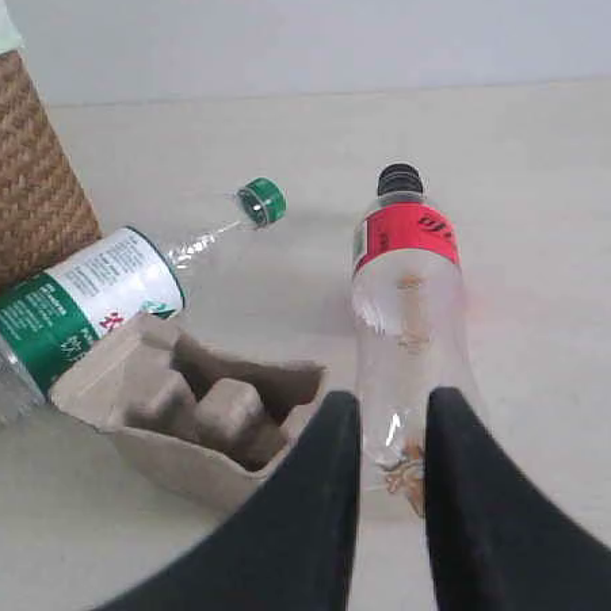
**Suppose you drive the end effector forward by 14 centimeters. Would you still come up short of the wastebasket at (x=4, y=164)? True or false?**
true

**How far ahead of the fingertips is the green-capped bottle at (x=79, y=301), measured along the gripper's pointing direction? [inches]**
around 9.2 inches

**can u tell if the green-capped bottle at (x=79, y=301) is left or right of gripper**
left

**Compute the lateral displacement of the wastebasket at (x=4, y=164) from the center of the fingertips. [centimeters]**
left: 22.5 centimeters

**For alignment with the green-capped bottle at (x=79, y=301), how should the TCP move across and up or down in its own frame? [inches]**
left: 6.6 inches, then down: 3.0 inches

